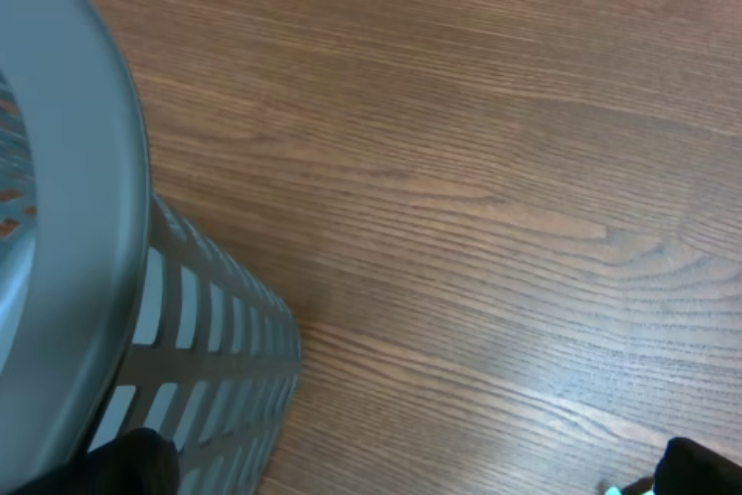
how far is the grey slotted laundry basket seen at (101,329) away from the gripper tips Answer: ~58 millimeters
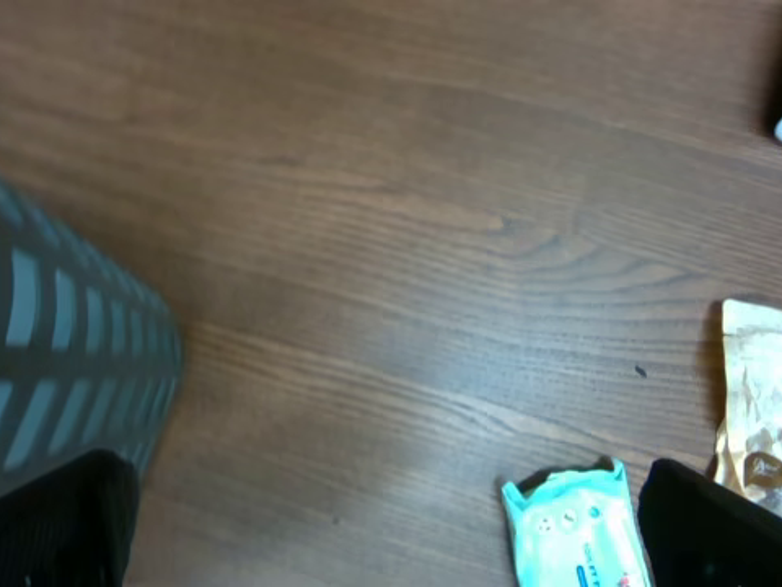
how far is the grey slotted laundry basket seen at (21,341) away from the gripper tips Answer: ~102 millimeters
